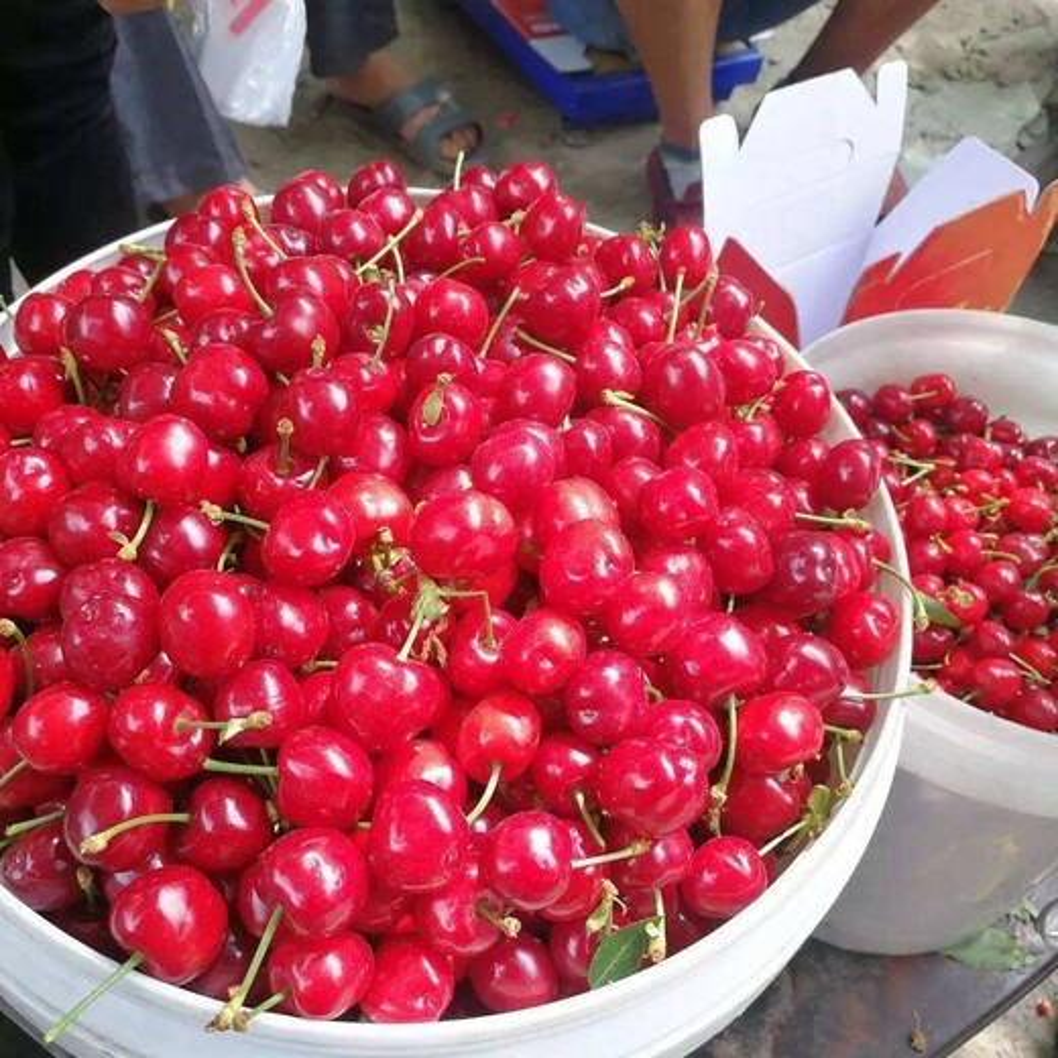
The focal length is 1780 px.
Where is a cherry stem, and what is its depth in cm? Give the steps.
Location: (249, 977)
Edges: (218, 1030), (281, 904)
Size in the image = sqrt((281 - 218)^2 + (1030 - 904)^2) = 141 px
Real size: about 3.3 cm
Depth = focal length * real size / size in the image = 1780 * 3.3 / 141 = 41.7 cm
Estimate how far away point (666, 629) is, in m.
0.461
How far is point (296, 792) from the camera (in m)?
0.435
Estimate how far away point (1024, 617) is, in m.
0.587
